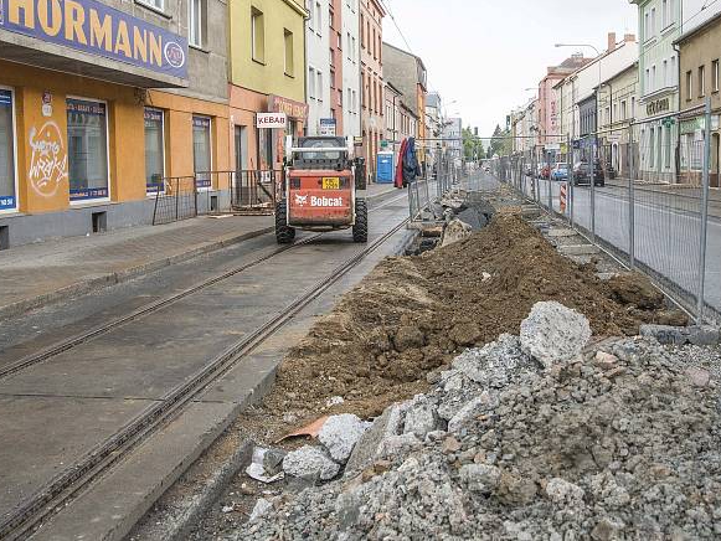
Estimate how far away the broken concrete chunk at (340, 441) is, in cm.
439.8
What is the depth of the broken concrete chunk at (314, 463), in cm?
421.5
